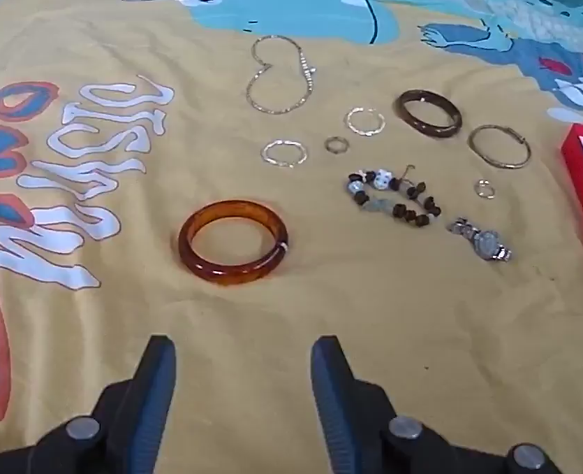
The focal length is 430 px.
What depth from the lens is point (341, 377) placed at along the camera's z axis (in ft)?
0.314

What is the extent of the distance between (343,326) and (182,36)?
44.8 centimetres

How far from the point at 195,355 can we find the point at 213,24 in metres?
0.479

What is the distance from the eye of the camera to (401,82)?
0.464 meters

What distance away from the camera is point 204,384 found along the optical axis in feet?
0.739

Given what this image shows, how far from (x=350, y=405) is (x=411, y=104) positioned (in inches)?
16.15

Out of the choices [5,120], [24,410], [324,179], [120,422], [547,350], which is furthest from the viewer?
[5,120]

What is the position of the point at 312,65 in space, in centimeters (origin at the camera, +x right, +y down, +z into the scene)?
(2.7, -19.8, 47.1)

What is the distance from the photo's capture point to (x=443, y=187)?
35.4cm

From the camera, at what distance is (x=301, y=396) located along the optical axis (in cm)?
22.5

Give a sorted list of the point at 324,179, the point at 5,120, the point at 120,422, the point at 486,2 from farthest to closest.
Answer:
the point at 486,2 > the point at 5,120 > the point at 324,179 > the point at 120,422

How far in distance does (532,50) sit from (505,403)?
0.600 metres

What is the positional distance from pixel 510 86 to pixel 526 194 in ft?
0.694

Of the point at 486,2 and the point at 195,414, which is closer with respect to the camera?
the point at 195,414

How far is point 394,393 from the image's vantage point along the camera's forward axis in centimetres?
23.0

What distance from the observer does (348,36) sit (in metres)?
0.533

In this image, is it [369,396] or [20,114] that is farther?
[20,114]

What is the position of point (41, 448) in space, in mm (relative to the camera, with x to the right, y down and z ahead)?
(-45, 39, 62)

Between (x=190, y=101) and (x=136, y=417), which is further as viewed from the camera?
(x=190, y=101)

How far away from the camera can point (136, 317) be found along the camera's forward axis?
24.7 centimetres

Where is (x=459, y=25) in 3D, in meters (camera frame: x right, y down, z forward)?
(0.282, -0.339, 0.601)

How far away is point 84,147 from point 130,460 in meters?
0.347

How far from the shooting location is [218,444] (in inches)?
8.00
